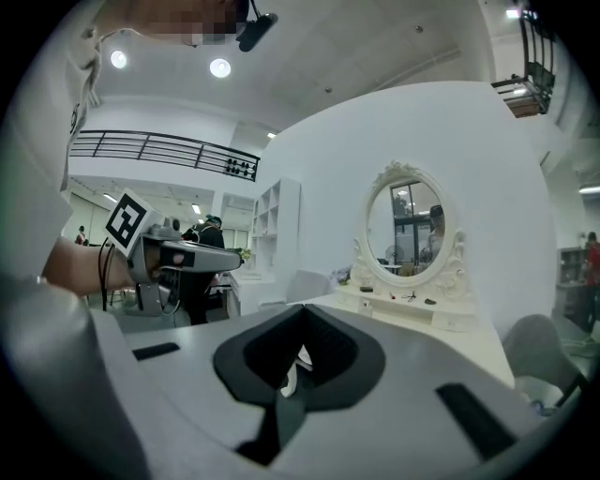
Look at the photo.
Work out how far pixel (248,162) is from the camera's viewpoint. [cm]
~346.1 cm

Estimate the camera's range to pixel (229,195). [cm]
~315.3 cm

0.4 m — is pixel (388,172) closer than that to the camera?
No

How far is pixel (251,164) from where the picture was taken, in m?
~3.593 m

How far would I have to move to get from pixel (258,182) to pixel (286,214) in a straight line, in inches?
~80.6 in

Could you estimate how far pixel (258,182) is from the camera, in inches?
~121.0 in

